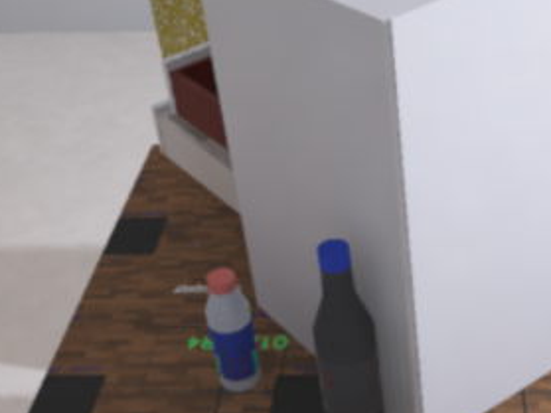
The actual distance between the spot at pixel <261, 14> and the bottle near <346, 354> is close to 32.7 centimeters.
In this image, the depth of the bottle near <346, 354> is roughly 94.6 centimeters.
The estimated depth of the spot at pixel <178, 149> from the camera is 131.2 centimeters.
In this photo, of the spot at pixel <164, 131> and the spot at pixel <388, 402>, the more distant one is the spot at pixel <164, 131>.
